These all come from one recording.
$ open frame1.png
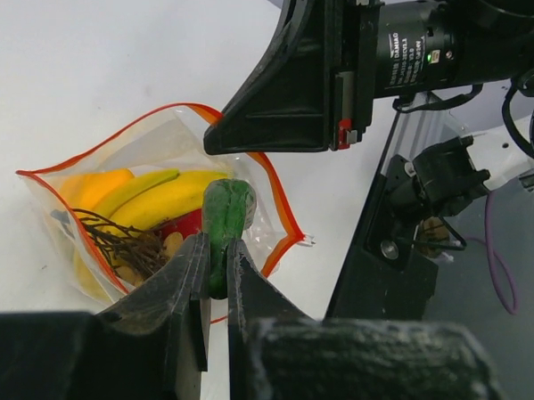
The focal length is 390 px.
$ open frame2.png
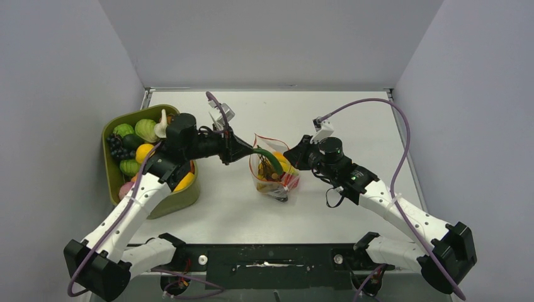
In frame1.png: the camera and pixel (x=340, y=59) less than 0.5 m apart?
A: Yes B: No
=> A
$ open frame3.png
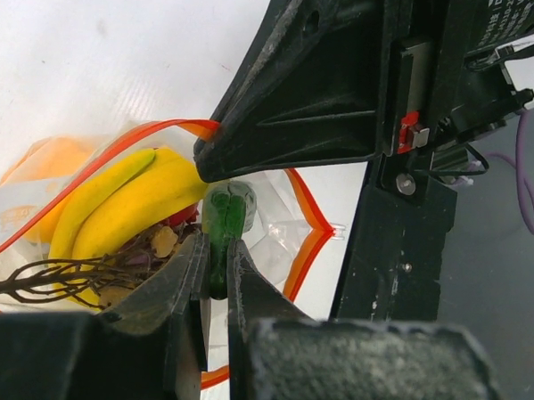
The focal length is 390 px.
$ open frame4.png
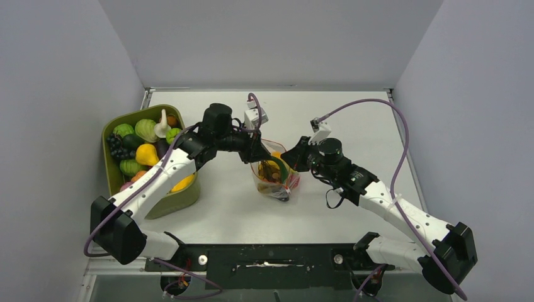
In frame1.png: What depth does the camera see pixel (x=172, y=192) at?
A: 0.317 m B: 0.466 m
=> A
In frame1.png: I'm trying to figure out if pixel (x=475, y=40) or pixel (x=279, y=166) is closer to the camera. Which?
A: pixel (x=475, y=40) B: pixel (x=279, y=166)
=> A
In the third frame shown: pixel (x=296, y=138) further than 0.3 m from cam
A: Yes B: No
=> B
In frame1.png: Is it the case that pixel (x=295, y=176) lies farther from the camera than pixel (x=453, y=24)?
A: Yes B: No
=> A
